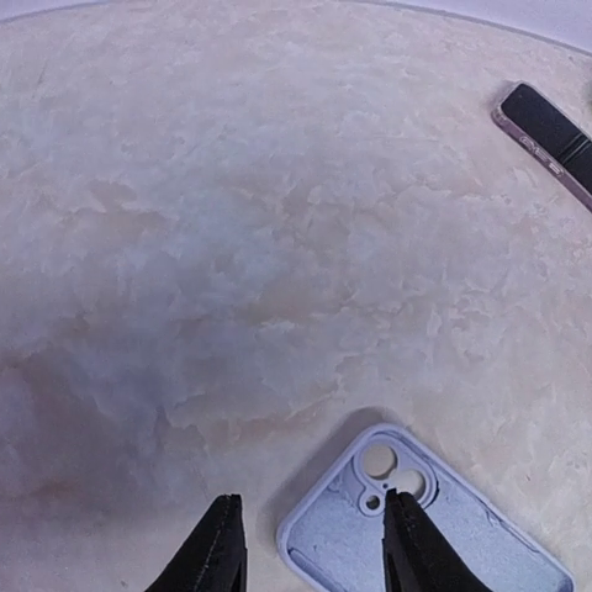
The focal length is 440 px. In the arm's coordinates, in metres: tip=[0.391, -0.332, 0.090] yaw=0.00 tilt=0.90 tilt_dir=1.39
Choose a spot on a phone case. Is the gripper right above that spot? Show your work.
Phone case: pixel (329, 535)
Where the gripper would land: (271, 499)
Error right in the picture ≈ 0.025 m
Error up in the picture ≈ -0.017 m
Picture right, in the arm's axes = (cos(yaw), sin(yaw)) = (cos(0.00), sin(0.00)) = (1.000, 0.000)
Picture up, in the arm's axes = (-sin(yaw), cos(yaw)) = (0.000, 1.000)
Move = error right × picture right + error up × picture up = 0.025 × (1.000, 0.000) + (-0.017) × (0.000, 1.000) = (0.025, -0.017) m
Target = tip + move = (0.391, -0.332) + (0.025, -0.017) = (0.416, -0.349) m
Length of the move = √(0.025² + (-0.017)²) = 0.030 m
Lined up (within 0.02 m)? 0.030 ≥ 0.02, so no
